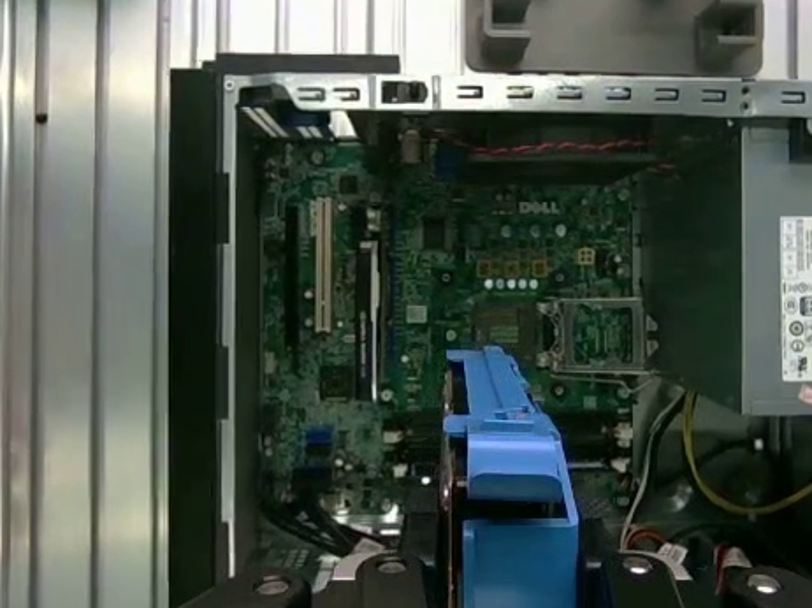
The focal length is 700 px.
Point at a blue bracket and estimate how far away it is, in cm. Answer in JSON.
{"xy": [521, 535], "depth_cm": 12.7}
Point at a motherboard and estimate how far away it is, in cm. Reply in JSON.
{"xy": [399, 262], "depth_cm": 45.8}
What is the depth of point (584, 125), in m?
0.320
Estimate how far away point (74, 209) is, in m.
0.466
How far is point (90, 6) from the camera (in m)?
0.469
